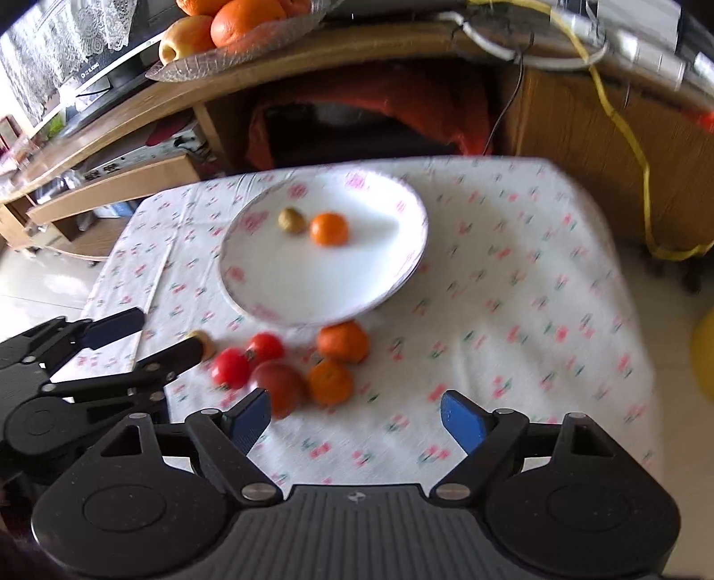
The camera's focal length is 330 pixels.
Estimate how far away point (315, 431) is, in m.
0.22
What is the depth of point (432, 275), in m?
0.27
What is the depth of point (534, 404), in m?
0.20
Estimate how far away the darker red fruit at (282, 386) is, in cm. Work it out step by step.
Real size ≈ 3.7 cm
Edges: (269, 361), (295, 410)
Size in pixels = √((295 - 269)² + (410 - 361)²) = 55 px
Distance = focal length · real size / size in pixels = 330 · 3.7 / 55 = 22.2 cm
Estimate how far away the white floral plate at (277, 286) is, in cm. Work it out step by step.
Real size ≈ 17.8 cm
Edges: (221, 281), (426, 212)
Size in pixels = √((426 - 221)² + (281 - 212)²) = 216 px
Distance = focal length · real size / size in pixels = 330 · 17.8 / 216 = 27.2 cm
